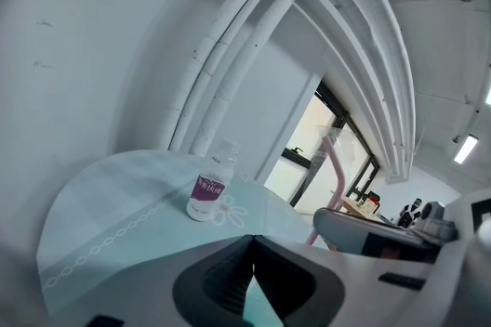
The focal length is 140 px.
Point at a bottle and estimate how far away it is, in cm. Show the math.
Position in the image: (214, 179)
Edges: (200, 174), (226, 186)
Apparent size = √((226 - 200)² + (186 - 174)²) = 29 px
Real size ≈ 5.8 cm
Depth = focal length · real size / apparent size = 140 · 5.8 / 29 = 28.0 cm
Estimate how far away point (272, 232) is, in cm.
39.2
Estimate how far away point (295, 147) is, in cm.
161.4
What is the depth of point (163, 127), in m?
0.55
